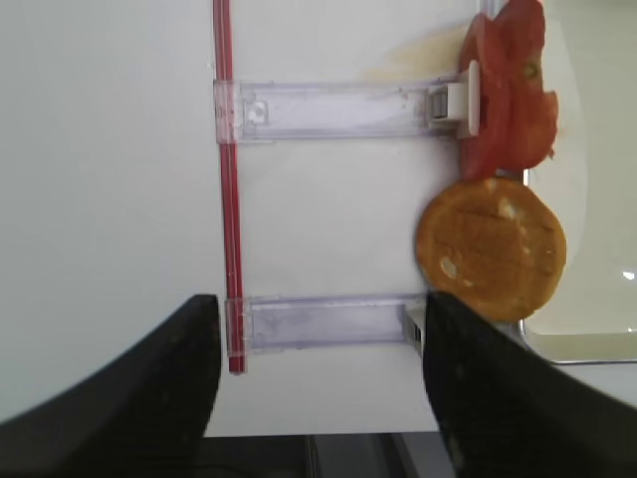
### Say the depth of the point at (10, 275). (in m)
I'd estimate 0.32m.

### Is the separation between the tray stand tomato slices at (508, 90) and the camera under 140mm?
no

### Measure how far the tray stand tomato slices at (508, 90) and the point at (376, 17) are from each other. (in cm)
Around 10cm, point to point.

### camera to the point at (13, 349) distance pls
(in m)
0.33m or so.

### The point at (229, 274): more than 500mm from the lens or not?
no

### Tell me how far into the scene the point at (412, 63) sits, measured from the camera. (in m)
The depth is 0.31m.

